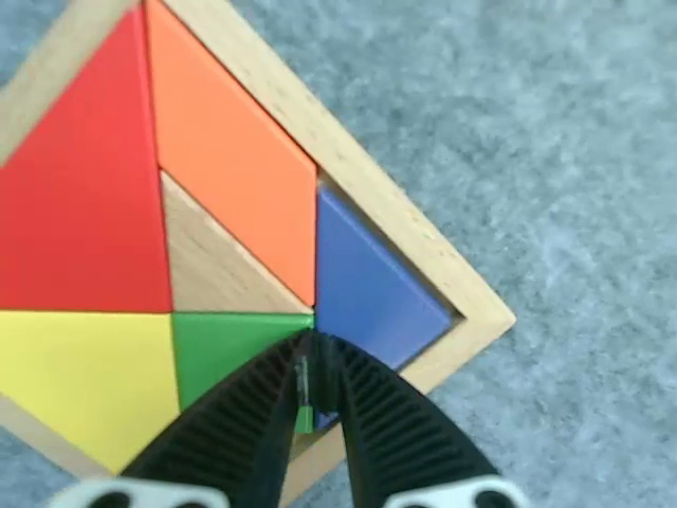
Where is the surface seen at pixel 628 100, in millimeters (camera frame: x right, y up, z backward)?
(60, 33, -104)

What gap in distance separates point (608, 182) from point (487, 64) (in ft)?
0.129

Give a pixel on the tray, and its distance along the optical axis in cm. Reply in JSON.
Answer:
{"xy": [402, 228], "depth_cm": 10.7}

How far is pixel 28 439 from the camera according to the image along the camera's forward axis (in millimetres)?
126

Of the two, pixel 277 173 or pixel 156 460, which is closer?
pixel 156 460

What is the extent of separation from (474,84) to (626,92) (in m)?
0.033

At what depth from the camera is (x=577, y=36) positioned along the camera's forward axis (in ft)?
0.327

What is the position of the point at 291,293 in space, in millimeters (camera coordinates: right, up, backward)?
(-15, -9, -115)

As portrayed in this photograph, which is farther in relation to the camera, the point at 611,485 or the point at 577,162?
the point at 611,485

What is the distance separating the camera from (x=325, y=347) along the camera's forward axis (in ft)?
0.380

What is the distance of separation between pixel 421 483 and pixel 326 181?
0.207 ft

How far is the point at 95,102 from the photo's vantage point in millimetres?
97

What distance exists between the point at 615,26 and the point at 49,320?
14.2cm

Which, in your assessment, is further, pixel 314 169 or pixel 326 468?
pixel 326 468

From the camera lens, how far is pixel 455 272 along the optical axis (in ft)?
0.362

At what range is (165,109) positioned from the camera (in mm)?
99

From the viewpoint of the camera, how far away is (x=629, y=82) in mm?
102

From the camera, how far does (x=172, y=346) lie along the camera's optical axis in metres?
0.118
